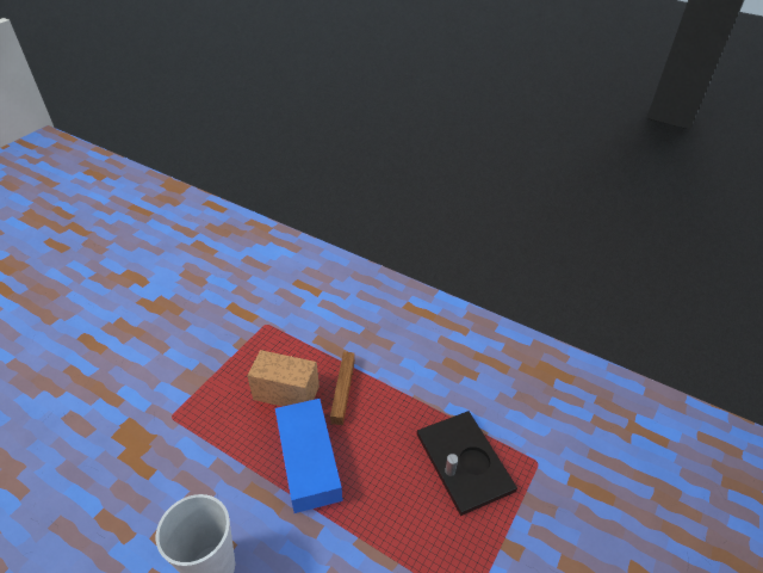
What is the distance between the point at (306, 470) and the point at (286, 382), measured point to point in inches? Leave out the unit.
4.7
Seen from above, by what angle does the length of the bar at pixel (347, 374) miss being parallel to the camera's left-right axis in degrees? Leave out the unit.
84
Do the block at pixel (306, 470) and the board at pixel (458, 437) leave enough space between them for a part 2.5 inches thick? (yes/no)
Yes.
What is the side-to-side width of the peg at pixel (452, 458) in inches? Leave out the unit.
0.5
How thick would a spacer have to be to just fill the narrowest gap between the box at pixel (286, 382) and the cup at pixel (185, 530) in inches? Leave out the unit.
7.3
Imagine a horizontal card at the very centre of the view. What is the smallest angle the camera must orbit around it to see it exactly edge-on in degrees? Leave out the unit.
44
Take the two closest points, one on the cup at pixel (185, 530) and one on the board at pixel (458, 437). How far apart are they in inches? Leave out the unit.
9.9
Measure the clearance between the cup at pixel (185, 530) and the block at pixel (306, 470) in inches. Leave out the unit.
2.9
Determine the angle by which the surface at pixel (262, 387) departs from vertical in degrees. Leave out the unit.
0
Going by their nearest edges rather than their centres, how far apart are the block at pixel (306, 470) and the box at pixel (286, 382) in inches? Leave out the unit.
0.2
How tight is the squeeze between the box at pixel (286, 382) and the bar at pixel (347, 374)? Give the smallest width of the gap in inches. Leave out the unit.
1.0
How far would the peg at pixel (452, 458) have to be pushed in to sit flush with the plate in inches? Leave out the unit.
1.2
